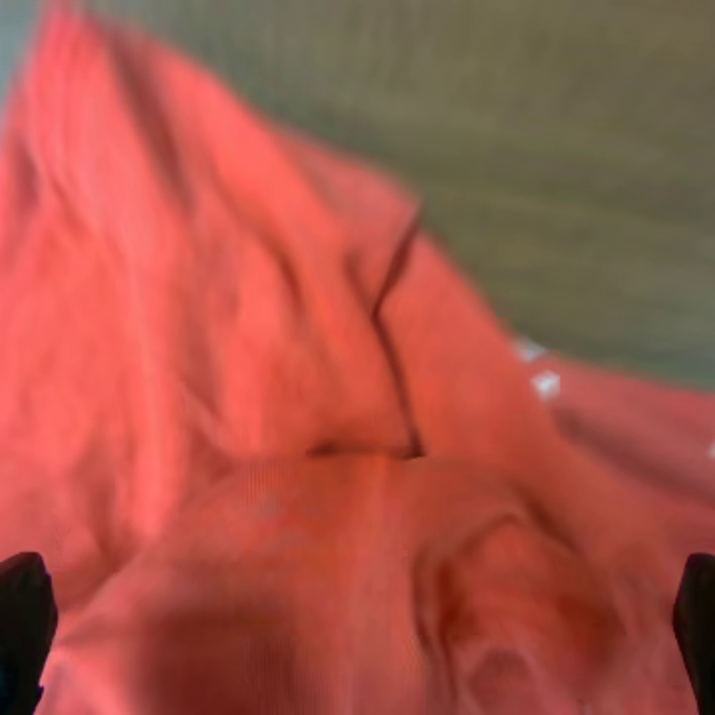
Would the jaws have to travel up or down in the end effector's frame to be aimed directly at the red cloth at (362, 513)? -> down
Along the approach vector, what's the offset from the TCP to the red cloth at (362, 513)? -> 6.7 cm
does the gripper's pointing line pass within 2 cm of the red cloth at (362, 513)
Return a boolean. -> false
